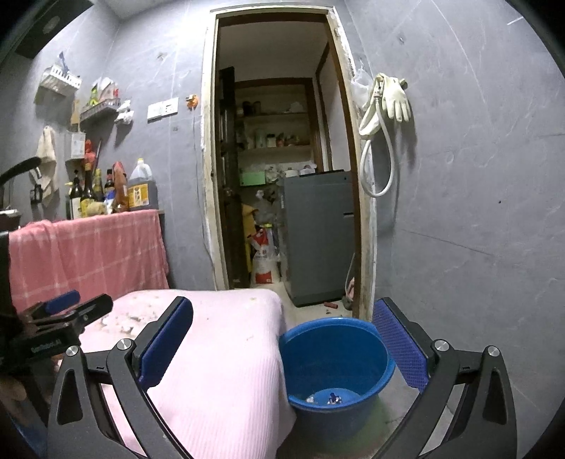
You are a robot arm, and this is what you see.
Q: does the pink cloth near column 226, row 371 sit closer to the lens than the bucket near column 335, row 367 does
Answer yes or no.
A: yes
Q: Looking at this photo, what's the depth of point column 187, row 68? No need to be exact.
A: 31 inches
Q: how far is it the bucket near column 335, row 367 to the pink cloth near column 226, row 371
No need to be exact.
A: 15 inches
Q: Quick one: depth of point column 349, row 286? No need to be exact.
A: 53 inches
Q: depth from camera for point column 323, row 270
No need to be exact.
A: 54 inches
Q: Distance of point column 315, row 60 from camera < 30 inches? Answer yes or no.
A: no
